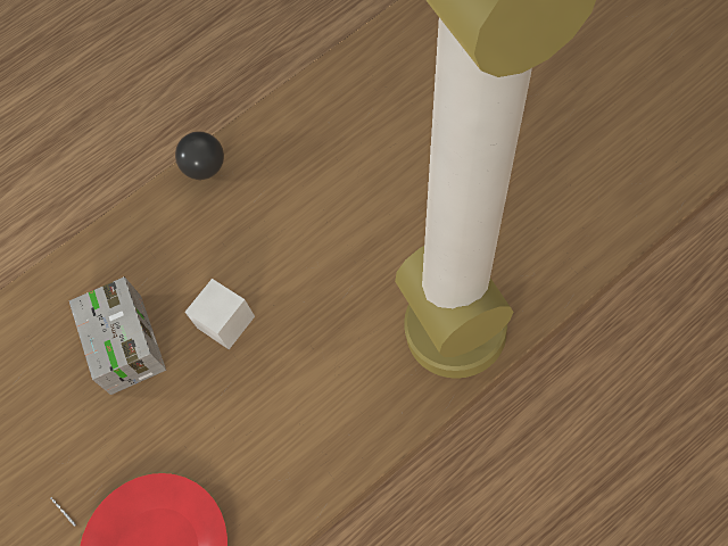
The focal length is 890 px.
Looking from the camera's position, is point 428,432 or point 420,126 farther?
point 420,126

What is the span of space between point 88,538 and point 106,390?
179 millimetres

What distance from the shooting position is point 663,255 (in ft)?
6.09

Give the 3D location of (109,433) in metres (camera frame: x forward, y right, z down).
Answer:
(1.107, -0.315, 0.200)

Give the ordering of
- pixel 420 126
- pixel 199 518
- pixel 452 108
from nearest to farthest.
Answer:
pixel 452 108 < pixel 199 518 < pixel 420 126

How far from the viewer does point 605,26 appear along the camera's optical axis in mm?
1283

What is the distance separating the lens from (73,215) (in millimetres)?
2082

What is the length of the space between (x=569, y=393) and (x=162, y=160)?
1.08 meters

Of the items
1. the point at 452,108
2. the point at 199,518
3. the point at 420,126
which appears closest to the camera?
the point at 452,108

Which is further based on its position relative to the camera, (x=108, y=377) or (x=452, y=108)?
(x=108, y=377)

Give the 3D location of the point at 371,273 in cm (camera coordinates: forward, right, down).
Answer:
(115.8, 1.0, 0.1)

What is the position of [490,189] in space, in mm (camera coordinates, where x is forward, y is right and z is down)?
(768, 109, -72)

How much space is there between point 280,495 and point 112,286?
0.34 meters

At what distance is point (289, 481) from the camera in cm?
105.3

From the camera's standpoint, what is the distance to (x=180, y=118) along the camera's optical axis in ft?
7.11

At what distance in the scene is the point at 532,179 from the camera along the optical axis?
118.9cm

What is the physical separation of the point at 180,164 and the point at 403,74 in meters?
0.34

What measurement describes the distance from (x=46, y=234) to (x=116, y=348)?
1087 mm

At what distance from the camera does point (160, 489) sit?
41.53 inches

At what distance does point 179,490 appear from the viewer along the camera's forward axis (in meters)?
1.05

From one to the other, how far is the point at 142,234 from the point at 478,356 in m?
0.49

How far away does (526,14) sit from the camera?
56.5 centimetres
